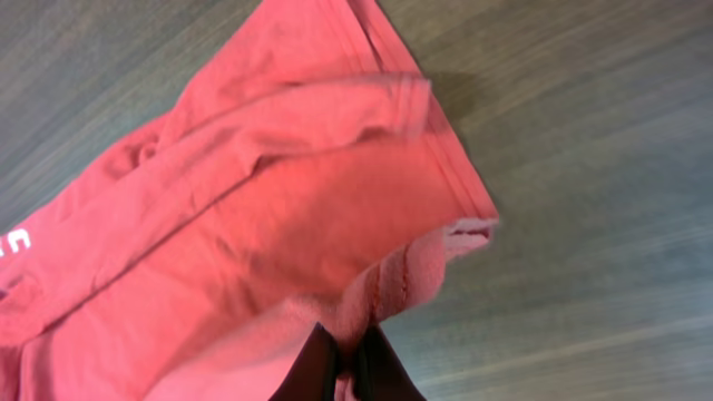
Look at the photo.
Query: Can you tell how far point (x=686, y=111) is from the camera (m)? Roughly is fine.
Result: Approximately 0.15 metres
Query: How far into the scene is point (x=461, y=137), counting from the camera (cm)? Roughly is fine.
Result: Approximately 19 centimetres
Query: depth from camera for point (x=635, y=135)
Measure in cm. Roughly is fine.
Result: Approximately 16 centimetres
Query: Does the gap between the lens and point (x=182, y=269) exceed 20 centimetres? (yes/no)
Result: Yes
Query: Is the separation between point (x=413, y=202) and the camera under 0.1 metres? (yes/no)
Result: No
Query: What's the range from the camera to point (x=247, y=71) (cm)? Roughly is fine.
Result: Approximately 22 centimetres
